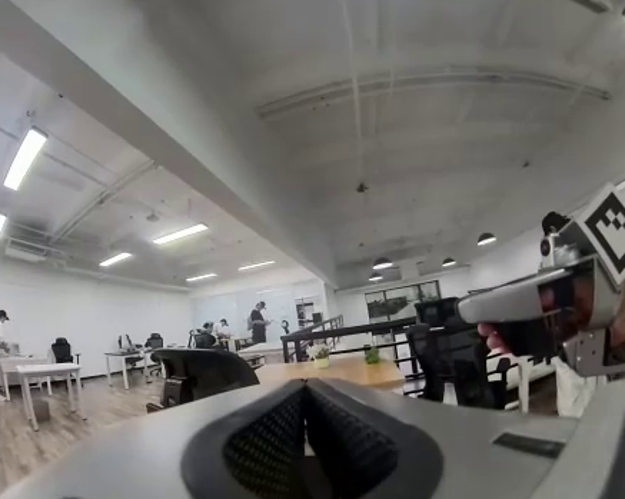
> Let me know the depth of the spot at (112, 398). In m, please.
2.163 meters.
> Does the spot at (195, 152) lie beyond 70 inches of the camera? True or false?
False.
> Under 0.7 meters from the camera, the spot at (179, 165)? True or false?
False.
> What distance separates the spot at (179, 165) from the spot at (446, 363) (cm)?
198.5 centimeters.
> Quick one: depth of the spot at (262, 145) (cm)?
219.8 centimeters.
